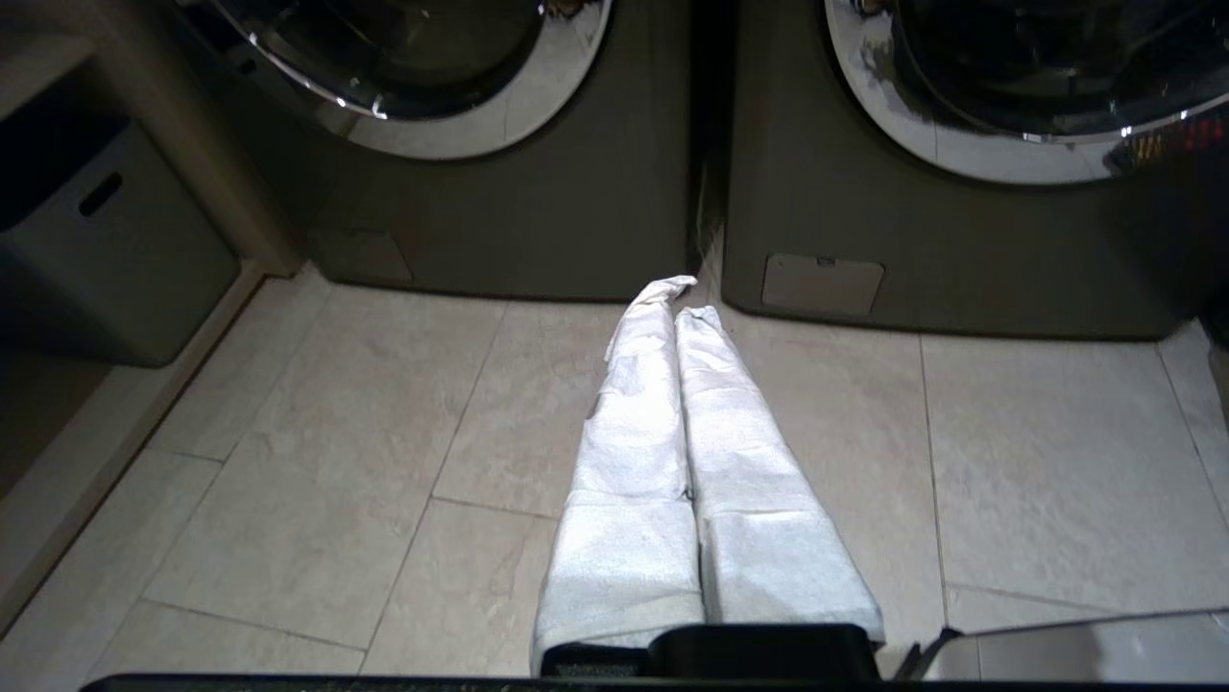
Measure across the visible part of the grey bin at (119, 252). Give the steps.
Real span ~ 35.3 cm
Edges: (119, 123), (119, 362)
Span in the image = 362 - 123 = 239 px
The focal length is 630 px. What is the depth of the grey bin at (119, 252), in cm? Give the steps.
Depth = focal length * real span / span in the image = 630 * 35.3 / 239 = 93.1 cm
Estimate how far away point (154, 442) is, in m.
0.948
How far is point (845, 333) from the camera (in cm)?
96.2
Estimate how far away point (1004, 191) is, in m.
0.728
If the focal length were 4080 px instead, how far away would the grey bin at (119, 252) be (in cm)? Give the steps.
Depth = focal length * real span / span in the image = 4080 * 35.3 / 239 = 602.6 cm
